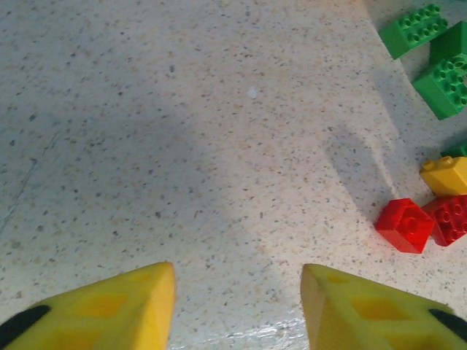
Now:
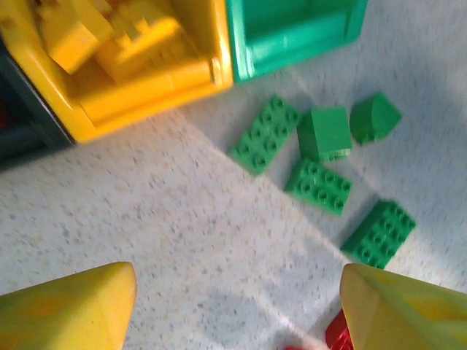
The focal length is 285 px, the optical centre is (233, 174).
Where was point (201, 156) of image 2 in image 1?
[361, 23]
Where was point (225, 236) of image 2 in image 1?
[362, 88]
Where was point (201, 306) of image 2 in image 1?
[330, 130]
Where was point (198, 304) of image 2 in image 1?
[328, 127]
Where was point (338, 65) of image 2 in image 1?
out of view
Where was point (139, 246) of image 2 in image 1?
[297, 56]
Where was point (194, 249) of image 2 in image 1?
[337, 84]
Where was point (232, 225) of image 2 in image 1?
[369, 84]
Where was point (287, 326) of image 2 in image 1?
[390, 188]
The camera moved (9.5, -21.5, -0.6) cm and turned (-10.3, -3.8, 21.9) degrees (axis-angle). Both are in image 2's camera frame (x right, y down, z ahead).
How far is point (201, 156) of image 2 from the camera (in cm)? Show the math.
Same point in image 1: (361, 23)
Lens distortion: small
Without the rotation = (361, 23) rotated by (10.3, 3.8, -21.9) degrees = (316, -105)
Parallax in y = -105 − 156 = -261 px
Pixels from centre = -105 − 174 = -279 px
Depth = (focal length × move down − pixels from centre × move ahead) / parallax = (285 × (-21.5) − (-279) × (-0.6)) / (-261) = (-6127.5 − 167.4) / (-261) = -6294.9 / (-261) = 24.1 cm
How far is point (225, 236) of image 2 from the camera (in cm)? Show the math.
Same point in image 1: (362, 88)
Lens distortion: small
Without the rotation = (362, 88) rotated by (10.3, 3.8, -21.9) degrees = (341, -27)
Parallax in y = -27 − 236 = -263 px
Pixels from centre = -27 − 174 = -201 px
Depth = (focal length × move down − pixels from centre × move ahead) / parallax = (285 × (-21.5) − (-201) × (-0.6)) / (-263) = (-6127.5 − 120.6) / (-263) = -6248.1 / (-263) = 23.8 cm
